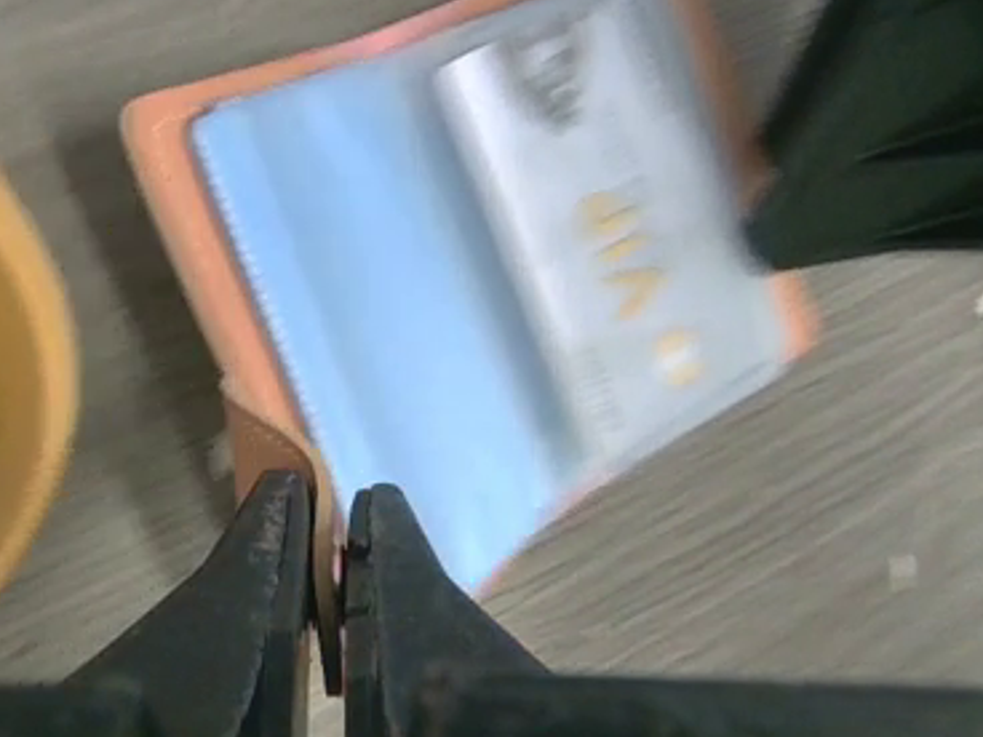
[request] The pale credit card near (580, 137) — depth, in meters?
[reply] Approximately 0.232 m.
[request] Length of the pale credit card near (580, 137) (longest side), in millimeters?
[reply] Approximately 88 mm.
